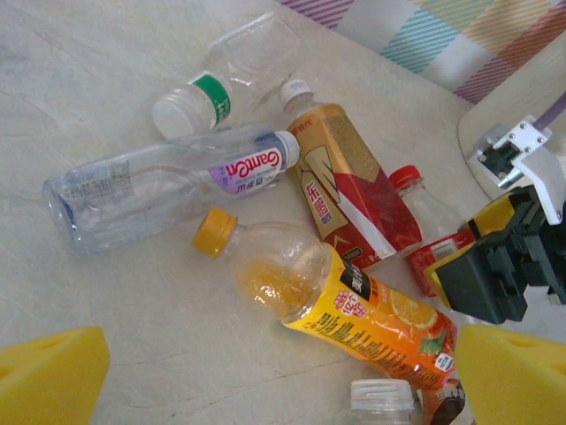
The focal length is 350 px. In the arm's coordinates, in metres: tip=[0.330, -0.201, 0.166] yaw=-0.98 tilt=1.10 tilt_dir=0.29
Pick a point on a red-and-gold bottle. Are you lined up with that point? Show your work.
Red-and-gold bottle: at (345, 190)
Going straight down, the gripper lands at: (154, 391)
Gap right in the picture ≈ 0.105 m
Gap up in the picture ≈ 0.138 m
Picture right, in the arm's axes = (cos(yaw), sin(yaw)) = (cos(-0.98), sin(-0.98)) = (0.557, -0.830)
Picture up, in the arm's axes = (-sin(yaw), cos(yaw)) = (0.830, 0.557)
Move = gap right · picture right + gap up · picture up = 0.105 · (0.557, -0.830) + 0.138 · (0.830, 0.557) = (0.173, -0.010) m
Target = tip + move = (0.330, -0.201) + (0.173, -0.010) = (0.503, -0.211) m
Length of the move = √(0.173² + (-0.010)²) = 0.173 m
Lined up (within 0.02 m)? 0.173 ≥ 0.02, so no
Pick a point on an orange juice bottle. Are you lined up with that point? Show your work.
Orange juice bottle: at (354, 310)
Going straight down, the gripper lands at: (154, 391)
Gap right in the picture ≈ 0.103 m
Gap up in the picture ≈ 0.046 m
Picture right, in the arm's axes = (cos(yaw), sin(yaw)) = (cos(-0.98), sin(-0.98)) = (0.557, -0.830)
Picture up, in the arm's axes = (-sin(yaw), cos(yaw)) = (0.830, 0.557)
Move = gap right · picture right + gap up · picture up = 0.103 · (0.557, -0.830) + 0.046 · (0.830, 0.557) = (0.096, -0.060) m
Target = tip + move = (0.330, -0.201) + (0.096, -0.060) = (0.426, -0.261) m
Length of the move = √(0.096² + (-0.060)²) = 0.113 m
Lined up (within 0.02 m)? 0.113 ≥ 0.02, so no
